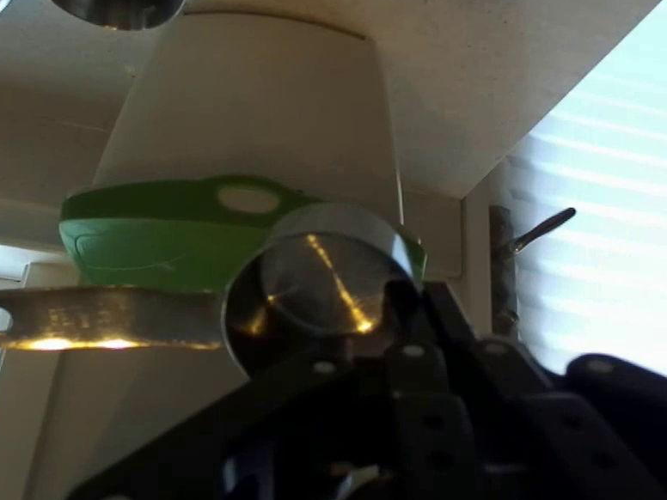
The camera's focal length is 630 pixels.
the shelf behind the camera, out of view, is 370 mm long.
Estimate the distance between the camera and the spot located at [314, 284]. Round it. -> Close to 7 inches.
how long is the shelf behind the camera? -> the shelf behind the camera is 370 mm long.
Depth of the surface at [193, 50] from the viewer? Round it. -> 20 inches.
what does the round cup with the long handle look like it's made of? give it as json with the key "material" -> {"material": "metal"}
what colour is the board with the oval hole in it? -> green and white
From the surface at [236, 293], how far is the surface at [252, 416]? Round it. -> Roughly 3 inches.
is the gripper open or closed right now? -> closed on something
